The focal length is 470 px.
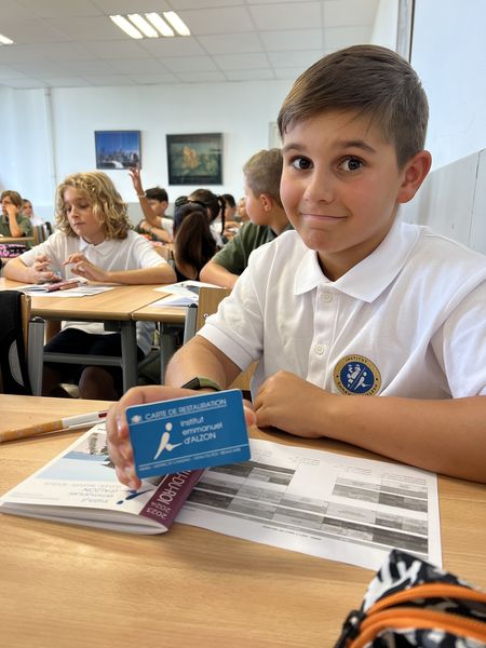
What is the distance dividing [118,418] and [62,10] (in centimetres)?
555

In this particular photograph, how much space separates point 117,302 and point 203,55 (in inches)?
207

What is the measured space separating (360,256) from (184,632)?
0.70 metres

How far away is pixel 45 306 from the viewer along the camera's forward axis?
182 centimetres

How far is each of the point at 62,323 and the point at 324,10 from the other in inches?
164

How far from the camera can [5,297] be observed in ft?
4.22

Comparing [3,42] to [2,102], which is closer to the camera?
[3,42]

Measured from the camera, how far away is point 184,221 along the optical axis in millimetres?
2613

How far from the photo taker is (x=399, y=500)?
540 millimetres

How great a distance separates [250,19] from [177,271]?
11.7ft

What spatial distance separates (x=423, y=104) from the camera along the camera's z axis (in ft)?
2.66

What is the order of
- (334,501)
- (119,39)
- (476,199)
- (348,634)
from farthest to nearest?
(119,39) > (476,199) > (334,501) > (348,634)

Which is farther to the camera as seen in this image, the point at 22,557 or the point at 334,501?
the point at 334,501

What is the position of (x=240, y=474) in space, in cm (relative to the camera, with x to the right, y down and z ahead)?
(0, 19, 58)

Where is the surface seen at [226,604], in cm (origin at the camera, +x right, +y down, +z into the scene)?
(-1, 23, 39)

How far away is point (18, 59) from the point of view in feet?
20.6

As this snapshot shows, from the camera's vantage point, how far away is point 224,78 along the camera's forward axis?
6.98m

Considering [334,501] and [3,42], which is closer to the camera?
[334,501]

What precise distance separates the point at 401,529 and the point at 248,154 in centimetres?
749

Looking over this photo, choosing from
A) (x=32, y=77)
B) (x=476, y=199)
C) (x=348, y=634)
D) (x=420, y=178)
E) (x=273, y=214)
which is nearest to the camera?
(x=348, y=634)

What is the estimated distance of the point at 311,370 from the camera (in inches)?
35.6

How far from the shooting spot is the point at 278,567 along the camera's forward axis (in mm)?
435

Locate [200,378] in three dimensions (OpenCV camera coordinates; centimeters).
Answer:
(-7, 9, 76)
